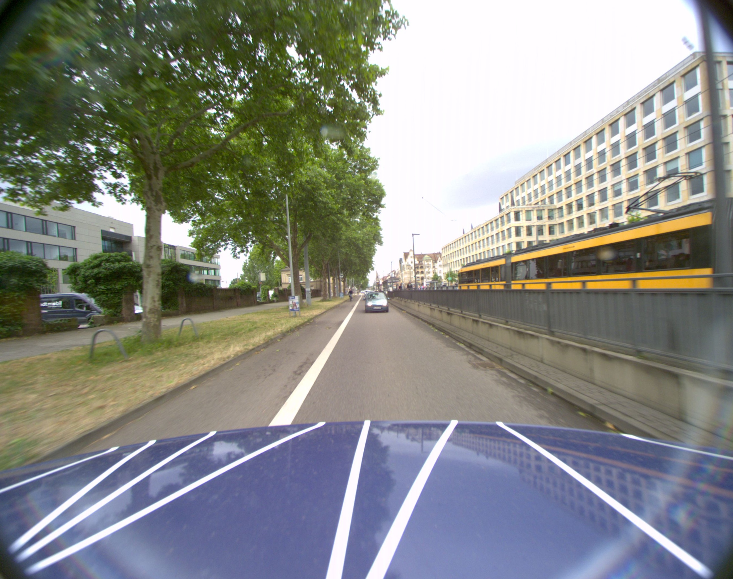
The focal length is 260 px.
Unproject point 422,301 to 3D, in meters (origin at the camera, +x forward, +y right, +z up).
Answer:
(14.90, 3.14, -0.52)

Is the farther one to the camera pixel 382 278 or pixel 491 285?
pixel 382 278

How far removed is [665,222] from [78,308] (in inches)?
1218

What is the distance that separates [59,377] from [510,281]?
75.0ft

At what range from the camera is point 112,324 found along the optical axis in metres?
15.1

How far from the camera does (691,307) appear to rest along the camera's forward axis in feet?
8.13

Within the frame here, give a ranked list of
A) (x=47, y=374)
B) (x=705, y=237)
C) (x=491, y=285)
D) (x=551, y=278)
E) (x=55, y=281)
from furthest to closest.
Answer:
(x=491, y=285) → (x=551, y=278) → (x=55, y=281) → (x=705, y=237) → (x=47, y=374)

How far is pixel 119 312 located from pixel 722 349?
22.8m

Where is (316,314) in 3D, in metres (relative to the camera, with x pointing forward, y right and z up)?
(16.54, -3.32, -1.43)

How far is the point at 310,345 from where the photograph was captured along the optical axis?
809cm

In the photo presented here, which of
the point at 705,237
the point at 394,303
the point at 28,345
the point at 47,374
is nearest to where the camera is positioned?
the point at 47,374

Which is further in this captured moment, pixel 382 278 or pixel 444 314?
pixel 382 278

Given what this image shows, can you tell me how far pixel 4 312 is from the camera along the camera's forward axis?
419 inches

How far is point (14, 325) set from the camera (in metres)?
10.9

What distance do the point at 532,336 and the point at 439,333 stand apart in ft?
13.8

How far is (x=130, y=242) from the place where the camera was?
56409 mm

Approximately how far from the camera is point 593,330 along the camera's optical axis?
360 centimetres

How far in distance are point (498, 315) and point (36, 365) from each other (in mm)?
11702

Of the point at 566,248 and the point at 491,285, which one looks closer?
the point at 566,248

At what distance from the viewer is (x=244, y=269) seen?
69.4m

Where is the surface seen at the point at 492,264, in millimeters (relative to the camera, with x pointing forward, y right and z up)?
(22447, 10839, 2403)

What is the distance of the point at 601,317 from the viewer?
136 inches

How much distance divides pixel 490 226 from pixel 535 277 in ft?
208
